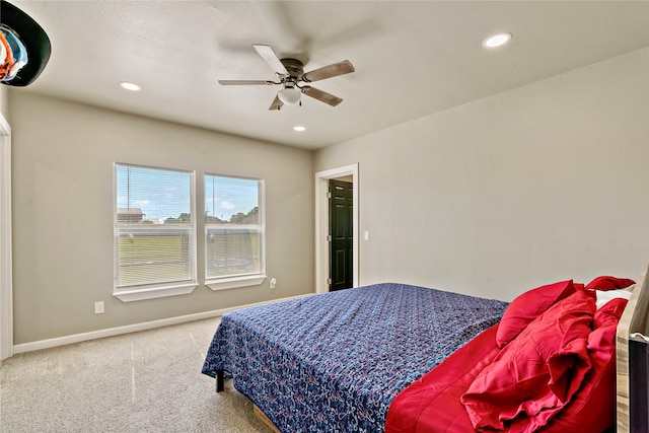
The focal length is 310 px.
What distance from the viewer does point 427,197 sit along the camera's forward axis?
3713 millimetres

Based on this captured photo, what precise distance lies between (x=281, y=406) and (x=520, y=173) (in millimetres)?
2842

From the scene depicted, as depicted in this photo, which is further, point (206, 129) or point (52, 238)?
point (206, 129)

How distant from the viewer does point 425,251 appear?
12.2 feet

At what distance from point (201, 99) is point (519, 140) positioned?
317 centimetres

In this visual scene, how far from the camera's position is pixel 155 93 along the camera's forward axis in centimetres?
305

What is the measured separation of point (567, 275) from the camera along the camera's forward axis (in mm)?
2656

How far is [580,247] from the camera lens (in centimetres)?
259

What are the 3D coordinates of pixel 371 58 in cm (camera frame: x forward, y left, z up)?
(243, -37, 124)

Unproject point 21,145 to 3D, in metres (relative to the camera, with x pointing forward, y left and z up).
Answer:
(3.04, 2.96, 0.70)

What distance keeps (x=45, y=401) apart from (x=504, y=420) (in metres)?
2.88

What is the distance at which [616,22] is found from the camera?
6.63 ft

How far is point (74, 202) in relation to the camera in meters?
3.30

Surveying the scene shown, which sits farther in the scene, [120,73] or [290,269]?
[290,269]

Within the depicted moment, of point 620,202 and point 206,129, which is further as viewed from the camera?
point 206,129

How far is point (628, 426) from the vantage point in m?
0.69

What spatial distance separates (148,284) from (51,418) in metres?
1.87

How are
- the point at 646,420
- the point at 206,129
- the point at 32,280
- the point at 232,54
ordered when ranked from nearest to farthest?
the point at 646,420 < the point at 232,54 < the point at 32,280 < the point at 206,129

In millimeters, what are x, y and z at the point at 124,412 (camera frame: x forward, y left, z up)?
(2049, 1324, -1294)

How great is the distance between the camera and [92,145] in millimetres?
3404

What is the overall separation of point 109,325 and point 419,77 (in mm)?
4145

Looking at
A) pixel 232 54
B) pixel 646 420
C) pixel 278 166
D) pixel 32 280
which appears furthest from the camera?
pixel 278 166

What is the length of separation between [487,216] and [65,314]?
449cm
